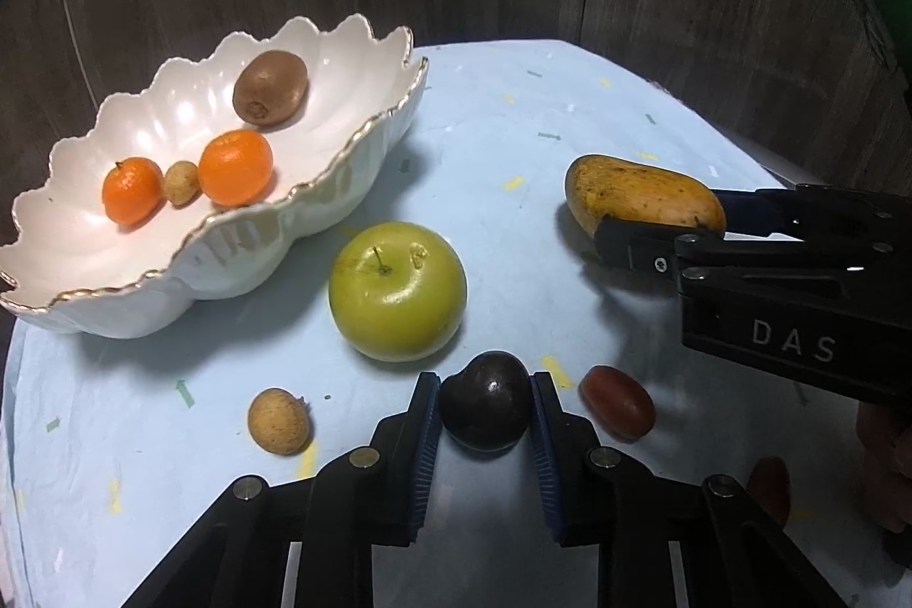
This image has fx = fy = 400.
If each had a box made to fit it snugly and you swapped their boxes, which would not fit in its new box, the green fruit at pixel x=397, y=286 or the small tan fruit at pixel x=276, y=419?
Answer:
the green fruit
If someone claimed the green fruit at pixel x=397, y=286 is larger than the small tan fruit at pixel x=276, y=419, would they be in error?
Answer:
no
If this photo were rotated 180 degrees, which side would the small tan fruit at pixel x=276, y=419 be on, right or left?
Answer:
right
